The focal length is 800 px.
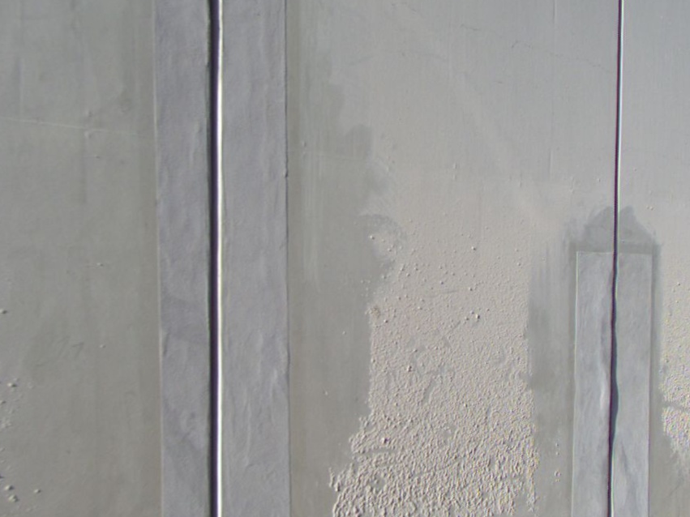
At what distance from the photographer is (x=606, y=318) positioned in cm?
335

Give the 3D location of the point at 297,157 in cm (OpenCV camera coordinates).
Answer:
(-13, -26, 221)

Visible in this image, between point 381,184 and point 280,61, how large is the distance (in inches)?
20.8

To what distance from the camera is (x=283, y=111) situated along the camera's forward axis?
7.22 feet

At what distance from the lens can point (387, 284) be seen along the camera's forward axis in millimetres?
2492

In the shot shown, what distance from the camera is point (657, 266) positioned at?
144 inches

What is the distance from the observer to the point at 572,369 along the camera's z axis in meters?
3.20

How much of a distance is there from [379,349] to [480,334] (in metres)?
0.50

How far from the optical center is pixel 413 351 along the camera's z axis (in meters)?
2.56

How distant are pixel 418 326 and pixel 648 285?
4.97 feet

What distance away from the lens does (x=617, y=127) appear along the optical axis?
3.39 m

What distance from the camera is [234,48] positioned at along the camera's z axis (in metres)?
2.06

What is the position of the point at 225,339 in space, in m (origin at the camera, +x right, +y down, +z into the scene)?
(-0.31, 0.20, 2.06)

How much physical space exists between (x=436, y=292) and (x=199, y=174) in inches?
39.0

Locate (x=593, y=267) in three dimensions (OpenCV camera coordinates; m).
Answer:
(1.00, 0.04, 3.29)

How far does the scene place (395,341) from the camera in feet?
8.26
